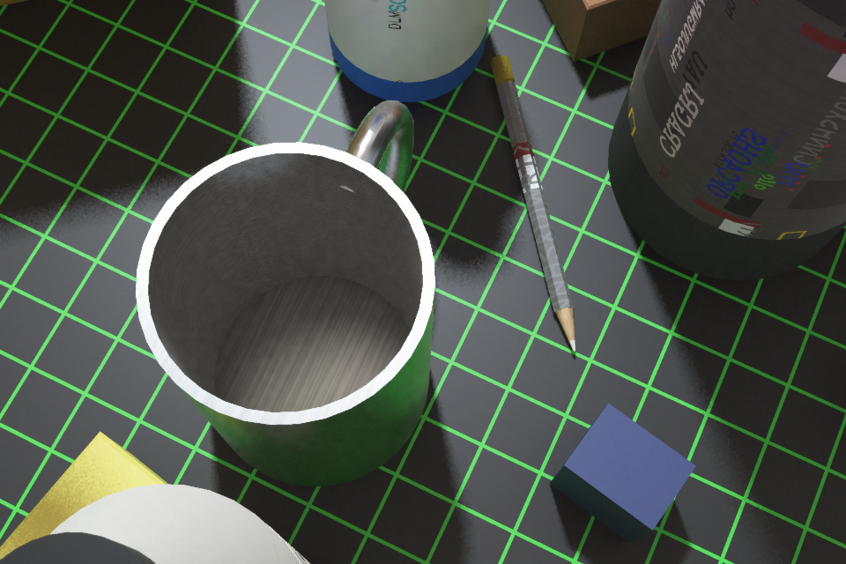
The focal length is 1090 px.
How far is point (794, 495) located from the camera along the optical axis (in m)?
0.359

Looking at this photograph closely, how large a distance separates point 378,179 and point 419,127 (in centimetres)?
12.2

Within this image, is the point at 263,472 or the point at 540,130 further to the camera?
the point at 540,130

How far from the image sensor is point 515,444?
36.4cm

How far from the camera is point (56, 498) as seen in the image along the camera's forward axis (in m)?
0.317

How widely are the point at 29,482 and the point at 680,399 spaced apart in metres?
0.218

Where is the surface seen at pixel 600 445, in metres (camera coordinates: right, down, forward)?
(0.053, 0.049, 0.327)

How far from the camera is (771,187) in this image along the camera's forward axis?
31.2 cm

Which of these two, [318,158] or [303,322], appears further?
[303,322]

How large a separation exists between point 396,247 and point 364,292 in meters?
0.065

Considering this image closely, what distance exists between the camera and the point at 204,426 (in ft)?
1.198

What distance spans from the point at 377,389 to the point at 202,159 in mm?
164

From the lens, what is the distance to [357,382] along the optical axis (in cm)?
36.6

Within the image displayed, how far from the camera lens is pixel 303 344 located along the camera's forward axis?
37.0 cm

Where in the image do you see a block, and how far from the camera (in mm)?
(622, 475), 324 mm

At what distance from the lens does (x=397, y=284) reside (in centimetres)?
34.6

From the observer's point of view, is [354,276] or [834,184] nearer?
[834,184]

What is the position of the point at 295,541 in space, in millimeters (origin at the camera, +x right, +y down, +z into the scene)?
(-41, 84, 353)
